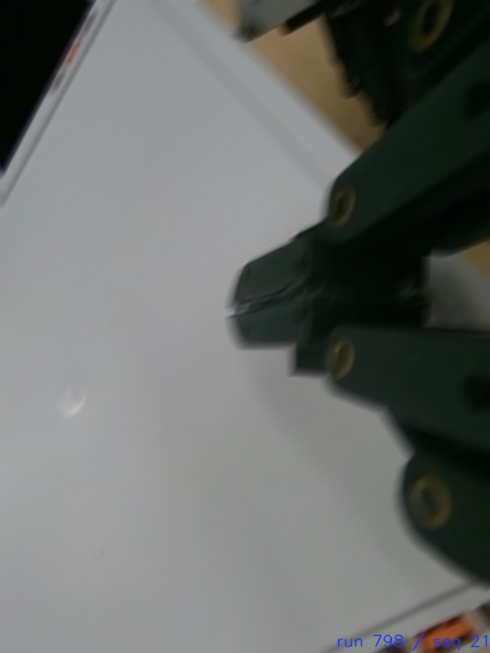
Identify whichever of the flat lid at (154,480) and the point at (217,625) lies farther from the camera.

The flat lid at (154,480).

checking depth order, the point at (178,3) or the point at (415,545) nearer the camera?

The point at (415,545).

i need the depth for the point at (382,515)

0.095 m.

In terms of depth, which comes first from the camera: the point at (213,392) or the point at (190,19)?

The point at (213,392).

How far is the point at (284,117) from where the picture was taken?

0.125 m.

